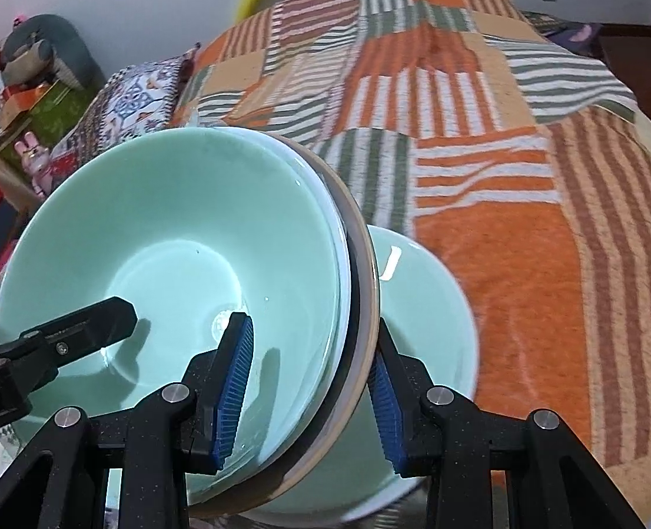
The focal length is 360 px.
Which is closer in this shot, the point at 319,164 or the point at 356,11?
the point at 319,164

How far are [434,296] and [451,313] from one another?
1.5 cm

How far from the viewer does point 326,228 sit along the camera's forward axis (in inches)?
4.25

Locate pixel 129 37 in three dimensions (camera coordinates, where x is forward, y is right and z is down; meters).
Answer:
(1.240, -0.885, -1.023)

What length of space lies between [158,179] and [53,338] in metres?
0.083

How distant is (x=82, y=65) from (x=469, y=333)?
5.820 feet

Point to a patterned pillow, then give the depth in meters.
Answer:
[136,101], 0.681 meters

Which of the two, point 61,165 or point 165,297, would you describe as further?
point 61,165

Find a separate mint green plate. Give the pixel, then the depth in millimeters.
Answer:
[430, 318], 195 millimeters

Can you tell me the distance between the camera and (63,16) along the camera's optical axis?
1.056 m

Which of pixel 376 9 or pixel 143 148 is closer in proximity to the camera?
pixel 143 148

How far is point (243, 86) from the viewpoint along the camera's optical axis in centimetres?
60.5

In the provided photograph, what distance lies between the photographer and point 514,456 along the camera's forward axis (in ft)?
0.213

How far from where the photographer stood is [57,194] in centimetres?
13.0

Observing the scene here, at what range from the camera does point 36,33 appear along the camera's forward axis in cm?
98.9

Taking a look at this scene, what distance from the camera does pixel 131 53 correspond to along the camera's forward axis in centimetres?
130.7

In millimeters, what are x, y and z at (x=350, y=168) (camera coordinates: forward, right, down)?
(295, 21, -80)

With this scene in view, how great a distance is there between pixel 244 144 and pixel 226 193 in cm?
2.4

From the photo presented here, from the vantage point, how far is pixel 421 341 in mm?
192
